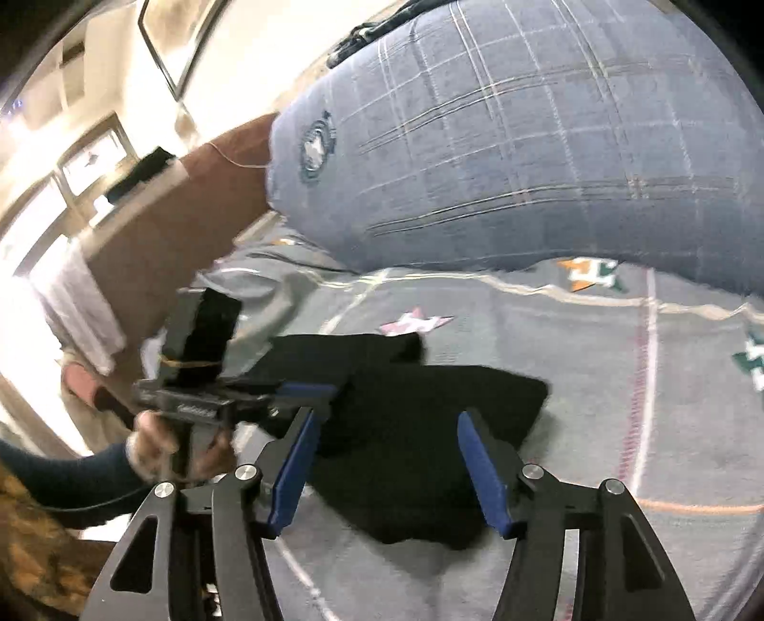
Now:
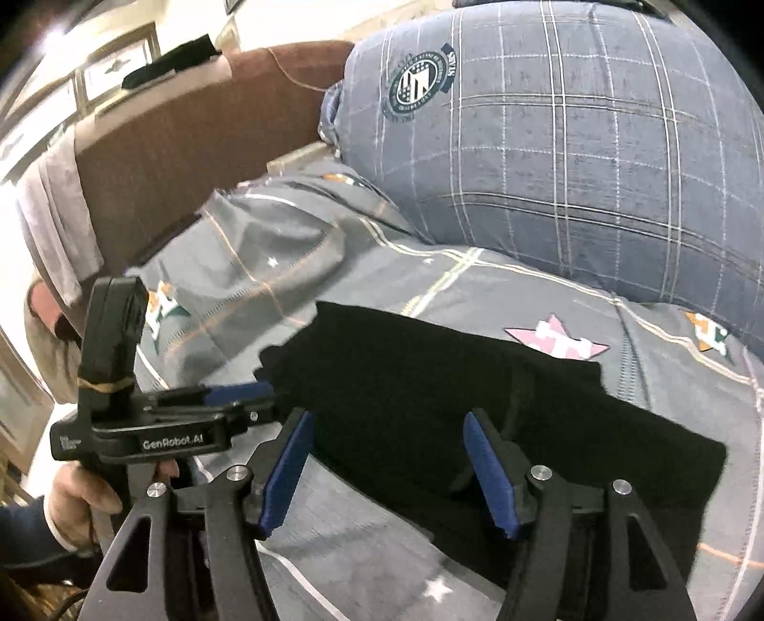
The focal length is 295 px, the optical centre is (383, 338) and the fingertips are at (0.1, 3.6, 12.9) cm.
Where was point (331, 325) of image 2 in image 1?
[280, 352]
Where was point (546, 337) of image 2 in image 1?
[403, 324]
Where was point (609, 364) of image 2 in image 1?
[446, 331]
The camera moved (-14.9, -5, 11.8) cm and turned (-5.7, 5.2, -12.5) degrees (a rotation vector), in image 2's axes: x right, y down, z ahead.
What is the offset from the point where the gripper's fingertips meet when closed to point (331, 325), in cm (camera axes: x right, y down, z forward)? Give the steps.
Same point in image 1: (280, 352)
Lens distortion: too large to triangulate
Depth by eye ≈ 29.2 cm
Right of the camera ≈ -5.3 cm
Down from the camera ≈ -1.4 cm
From the fingertips = (right, down, depth) - fingertips = (-5.3, -1.4, 29.2) - (0.1, 3.6, 12.9) = (-5.4, -5.0, 16.3) cm
Between the fingers? no
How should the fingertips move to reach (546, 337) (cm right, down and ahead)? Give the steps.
Same point in image 1: (403, 324)
Lens distortion: too large to triangulate
Depth by eye ≈ 24.4 cm
Right of the camera ≈ 15.0 cm
Down from the camera ≈ -0.1 cm
From the fingertips = (right, down, depth) - fingertips = (15.0, -0.1, 24.4) - (0.1, 3.6, 12.9) = (14.9, -3.7, 11.5) cm
Between the fingers? no
